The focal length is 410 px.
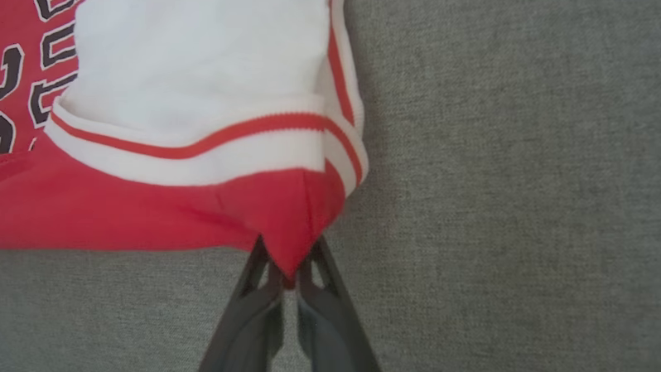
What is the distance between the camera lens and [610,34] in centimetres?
11.9

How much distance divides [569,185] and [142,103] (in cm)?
14.1

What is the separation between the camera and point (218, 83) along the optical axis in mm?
133

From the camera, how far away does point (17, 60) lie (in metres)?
0.216

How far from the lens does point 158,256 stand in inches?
6.53

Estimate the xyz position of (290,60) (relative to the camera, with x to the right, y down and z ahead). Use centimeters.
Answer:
(-1.3, -4.0, 12.9)

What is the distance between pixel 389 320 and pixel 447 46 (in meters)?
0.089

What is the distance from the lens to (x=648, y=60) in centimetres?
11.4

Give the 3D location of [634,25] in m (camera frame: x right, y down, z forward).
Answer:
(0.084, -0.045, 0.117)

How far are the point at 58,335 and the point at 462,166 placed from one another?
199mm

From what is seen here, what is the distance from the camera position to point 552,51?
12.3cm

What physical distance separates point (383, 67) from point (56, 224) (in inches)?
5.80

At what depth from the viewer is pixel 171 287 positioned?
0.162m

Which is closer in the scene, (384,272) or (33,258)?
(384,272)

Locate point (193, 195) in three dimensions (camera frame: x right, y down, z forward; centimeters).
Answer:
(-4.8, 0.3, 13.9)

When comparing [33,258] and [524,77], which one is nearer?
[524,77]

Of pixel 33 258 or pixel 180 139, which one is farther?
pixel 33 258

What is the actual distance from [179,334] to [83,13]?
0.476ft

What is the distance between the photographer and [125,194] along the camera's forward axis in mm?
155

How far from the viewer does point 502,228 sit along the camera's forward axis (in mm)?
120

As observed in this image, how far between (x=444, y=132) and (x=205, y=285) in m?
0.104
